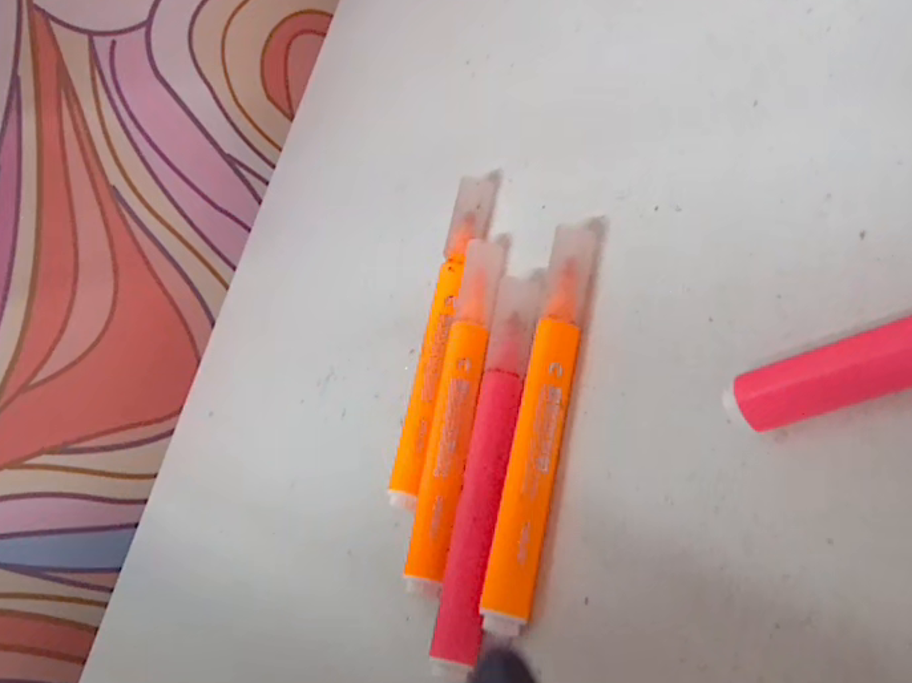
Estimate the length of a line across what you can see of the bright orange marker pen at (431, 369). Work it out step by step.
True span ≈ 14.0 cm
Edge pixels: (397, 502), (482, 175)
Apparent span = sqrt((482 - 397)^2 + (502 - 175)^2) = 338 px
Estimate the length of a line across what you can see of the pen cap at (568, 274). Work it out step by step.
True span ≈ 3.8 cm
Edge pixels: (559, 319), (579, 223)
Apparent span = sqrt((579 - 559)^2 + (319 - 223)^2) = 98 px
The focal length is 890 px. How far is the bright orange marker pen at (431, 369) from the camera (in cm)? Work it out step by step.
Distance = focal length * true span / apparent span = 890 * 14.0 / 338 = 36.9 cm
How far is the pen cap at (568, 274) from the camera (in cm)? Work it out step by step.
Distance = focal length * true span / apparent span = 890 * 3.8 / 98 = 34.5 cm
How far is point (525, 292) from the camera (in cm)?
34.4
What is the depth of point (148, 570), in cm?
53.7
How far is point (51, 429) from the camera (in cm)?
61.4
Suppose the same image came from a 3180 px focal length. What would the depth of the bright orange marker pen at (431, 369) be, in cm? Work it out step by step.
Distance = focal length * true span / apparent span = 3180 * 14.0 / 338 = 131.7 cm
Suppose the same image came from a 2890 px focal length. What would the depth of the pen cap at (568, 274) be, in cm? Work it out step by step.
Distance = focal length * true span / apparent span = 2890 * 3.8 / 98 = 112.1 cm
